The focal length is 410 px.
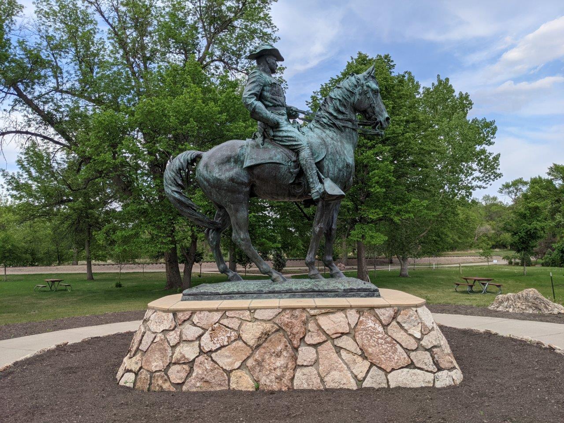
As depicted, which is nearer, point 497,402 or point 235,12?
point 497,402

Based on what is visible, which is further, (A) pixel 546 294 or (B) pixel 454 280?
(B) pixel 454 280

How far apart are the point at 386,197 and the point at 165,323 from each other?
51.4 ft

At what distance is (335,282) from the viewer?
17.6 feet

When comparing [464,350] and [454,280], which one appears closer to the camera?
[464,350]

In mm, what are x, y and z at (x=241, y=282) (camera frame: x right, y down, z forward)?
(-554, 972, 5684)

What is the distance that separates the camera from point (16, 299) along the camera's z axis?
63.3 ft

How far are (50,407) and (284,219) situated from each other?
528 inches

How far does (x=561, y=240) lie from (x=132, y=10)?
26.7 m

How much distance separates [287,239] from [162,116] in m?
7.34

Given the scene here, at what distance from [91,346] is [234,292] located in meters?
3.35

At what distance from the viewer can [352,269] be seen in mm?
35375

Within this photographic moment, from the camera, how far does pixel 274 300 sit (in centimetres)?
496

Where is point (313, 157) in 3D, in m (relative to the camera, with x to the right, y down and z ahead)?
(0.41, -0.70, 5.35)

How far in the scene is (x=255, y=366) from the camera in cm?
457

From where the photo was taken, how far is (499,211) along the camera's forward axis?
7075cm

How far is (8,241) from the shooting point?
104 ft

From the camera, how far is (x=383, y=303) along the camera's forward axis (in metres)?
4.77

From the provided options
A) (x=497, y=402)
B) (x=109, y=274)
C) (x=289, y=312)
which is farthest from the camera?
(x=109, y=274)

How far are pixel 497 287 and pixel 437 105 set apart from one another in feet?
51.2

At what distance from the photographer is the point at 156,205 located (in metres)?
16.8

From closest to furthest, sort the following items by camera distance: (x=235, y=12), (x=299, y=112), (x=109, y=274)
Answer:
(x=299, y=112) → (x=235, y=12) → (x=109, y=274)

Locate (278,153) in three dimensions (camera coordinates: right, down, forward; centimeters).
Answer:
(-4, -77, 542)
